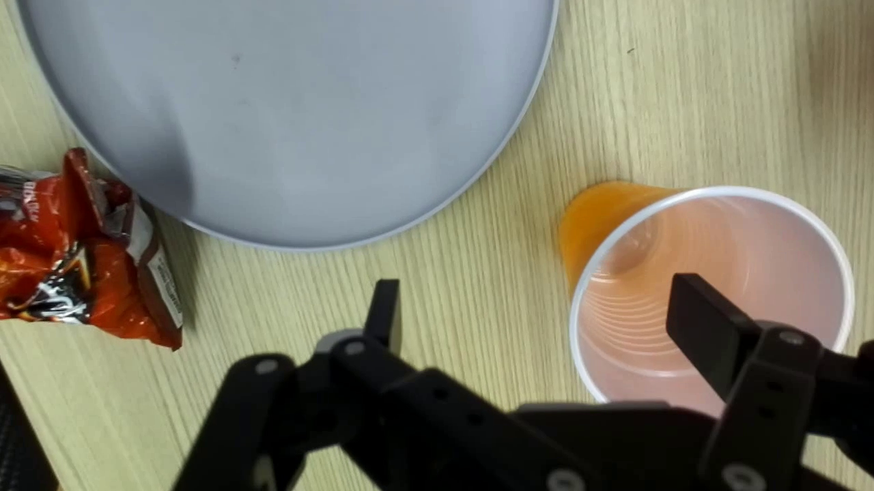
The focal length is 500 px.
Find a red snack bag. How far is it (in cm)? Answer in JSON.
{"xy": [110, 266], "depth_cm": 24.1}
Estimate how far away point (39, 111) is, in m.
0.281
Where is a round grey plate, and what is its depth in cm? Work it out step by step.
Pixel: (307, 123)
Edges: (74, 125), (517, 125)
Span in the image = 517 - 74 = 443 px
Actual span ≈ 23.3 cm
Depth = focal length * actual span / span in the image = 500 * 23.3 / 443 = 26.3 cm
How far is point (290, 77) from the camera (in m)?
0.264
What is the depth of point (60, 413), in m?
0.334
